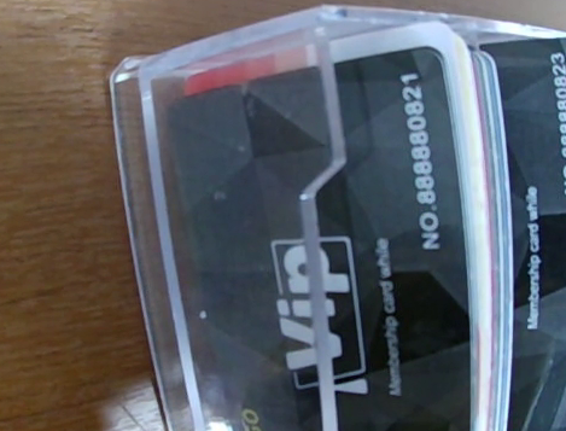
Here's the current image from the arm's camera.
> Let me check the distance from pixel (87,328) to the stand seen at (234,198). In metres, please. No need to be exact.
Approx. 0.04 metres.
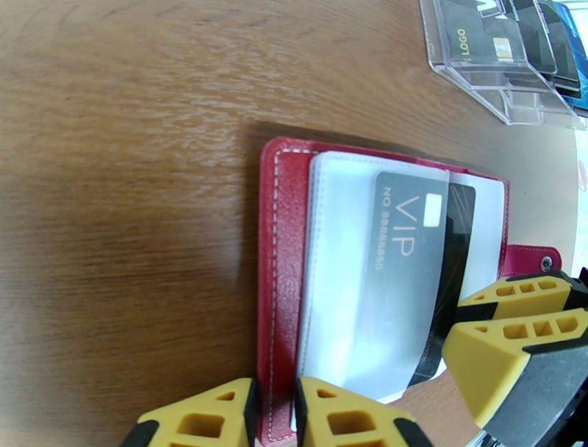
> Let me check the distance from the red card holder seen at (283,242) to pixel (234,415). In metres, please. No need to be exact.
Approx. 0.05 metres.
